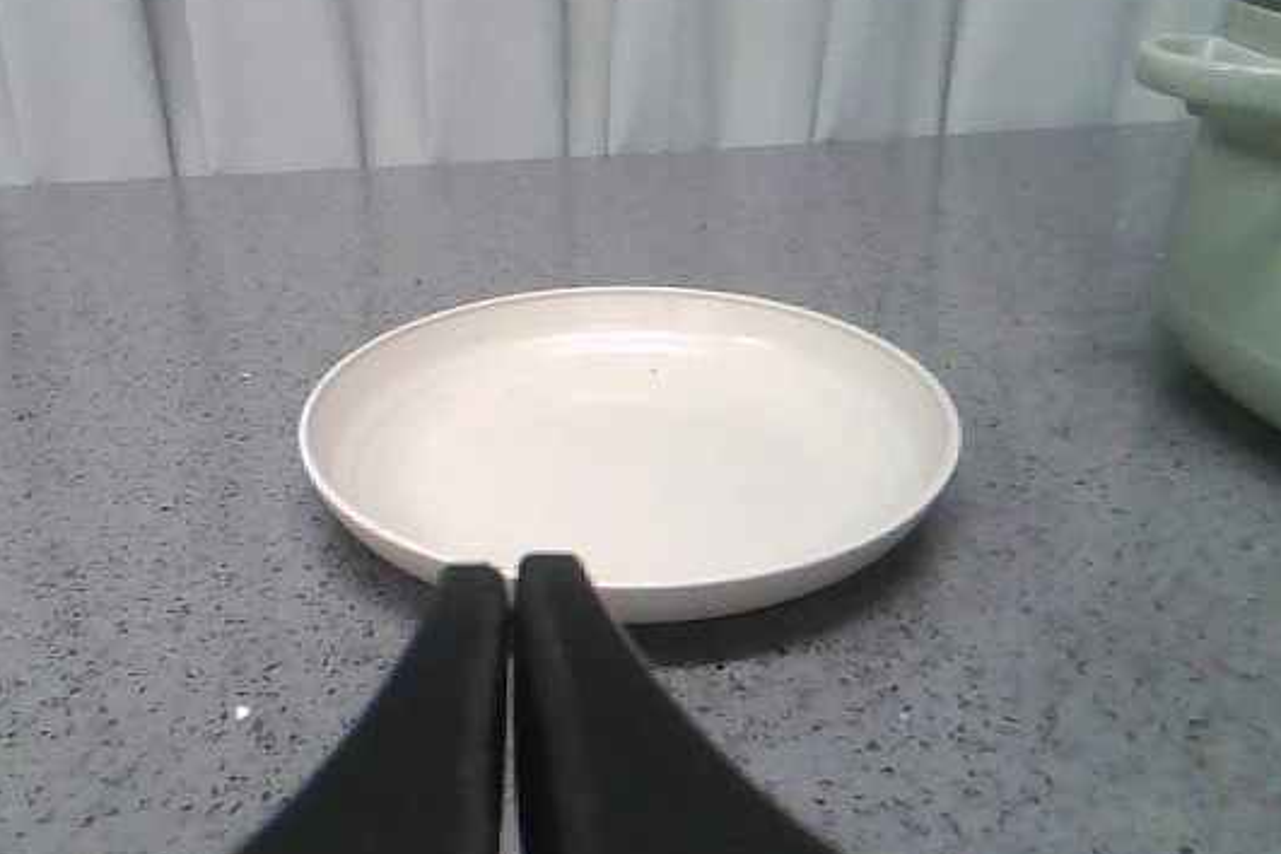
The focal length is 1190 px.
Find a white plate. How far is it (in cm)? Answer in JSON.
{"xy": [630, 437], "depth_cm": 39.6}
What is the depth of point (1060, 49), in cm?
75.2
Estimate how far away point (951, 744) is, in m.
0.268
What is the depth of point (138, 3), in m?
0.722
